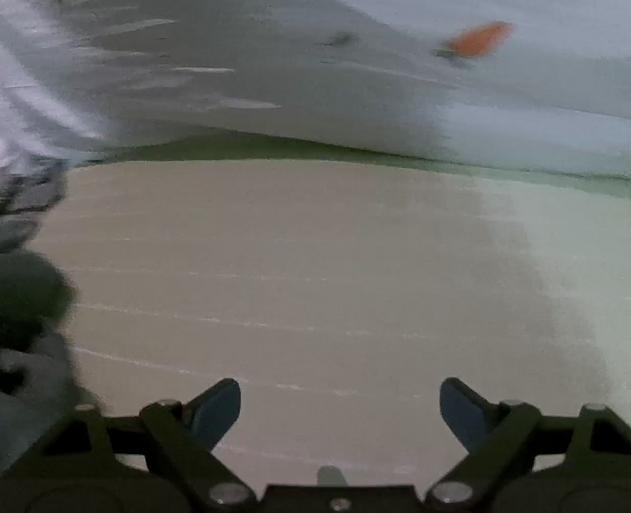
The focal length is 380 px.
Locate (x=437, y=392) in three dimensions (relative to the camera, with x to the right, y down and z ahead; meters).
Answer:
(0.073, 0.081, 0.212)

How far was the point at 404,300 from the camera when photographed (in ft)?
0.882

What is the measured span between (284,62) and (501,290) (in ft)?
0.936

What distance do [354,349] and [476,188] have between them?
0.723 ft

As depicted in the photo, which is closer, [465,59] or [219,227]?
[465,59]

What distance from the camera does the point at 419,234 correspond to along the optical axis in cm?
31.9

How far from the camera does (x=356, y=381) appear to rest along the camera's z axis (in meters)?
0.226

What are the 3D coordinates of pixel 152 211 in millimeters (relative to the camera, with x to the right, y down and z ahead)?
(-186, -53, 409)

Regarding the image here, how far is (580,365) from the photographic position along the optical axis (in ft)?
0.668

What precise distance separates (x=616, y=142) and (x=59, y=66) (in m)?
0.705

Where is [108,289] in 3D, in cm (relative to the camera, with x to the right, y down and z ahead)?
(-19.5, 2.7, 32.2)

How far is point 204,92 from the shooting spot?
397 mm

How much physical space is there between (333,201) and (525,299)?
7.83 inches

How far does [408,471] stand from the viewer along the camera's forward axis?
7.04 inches

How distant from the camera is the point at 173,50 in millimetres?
360

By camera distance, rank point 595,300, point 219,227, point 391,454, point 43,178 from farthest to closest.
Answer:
point 43,178
point 219,227
point 595,300
point 391,454

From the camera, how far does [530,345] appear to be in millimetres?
224

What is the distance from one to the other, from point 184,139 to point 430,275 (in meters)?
0.371

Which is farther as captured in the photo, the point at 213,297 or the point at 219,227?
the point at 219,227

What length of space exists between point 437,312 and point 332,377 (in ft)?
0.284

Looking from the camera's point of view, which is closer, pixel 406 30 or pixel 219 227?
pixel 406 30

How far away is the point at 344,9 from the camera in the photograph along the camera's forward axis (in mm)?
278

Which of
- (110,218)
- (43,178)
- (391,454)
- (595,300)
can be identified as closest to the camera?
(391,454)
